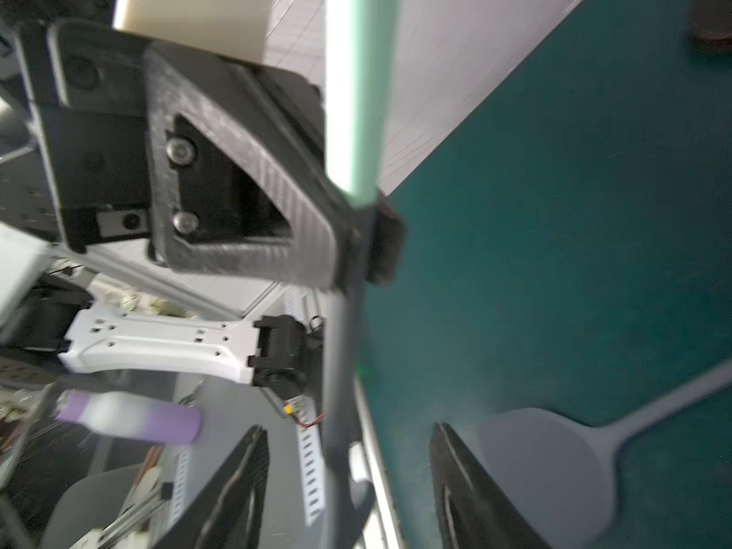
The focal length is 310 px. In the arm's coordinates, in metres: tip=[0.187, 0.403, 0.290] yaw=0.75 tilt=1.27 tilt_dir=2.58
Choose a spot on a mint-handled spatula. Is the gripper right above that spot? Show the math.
Mint-handled spatula: pixel (549, 458)
Where the gripper would land: (551, 513)
Error right in the picture ≈ 0.012 m
Error up in the picture ≈ 0.035 m
Picture right, in the arm's axes = (cos(yaw), sin(yaw)) = (cos(0.75), sin(0.75)) = (0.732, 0.682)
Picture up, in the arm's axes = (-sin(yaw), cos(yaw)) = (-0.682, 0.732)
Move = error right × picture right + error up × picture up = 0.012 × (0.732, 0.682) + 0.035 × (-0.682, 0.732) = (-0.015, 0.034) m
Goal = tip + move = (0.187, 0.403) + (-0.015, 0.034) = (0.172, 0.437) m
Distance to move = √((-0.015)² + 0.034²) = 0.037 m
Lined up (within 0.02 m)? 0.037 ≥ 0.02, so no
